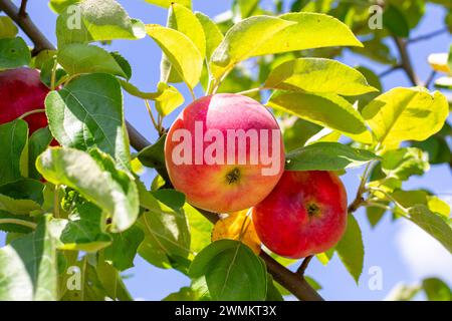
1. Verify: width of the ripe apple at 224,152 > 3 cm?
(1) Yes (2) No
1
2. Length of the straight line joining the ripe apple at 224,152 and the green leaf at 317,77?
(1) 2 cm (2) 8 cm (3) 4 cm (4) 16 cm
2
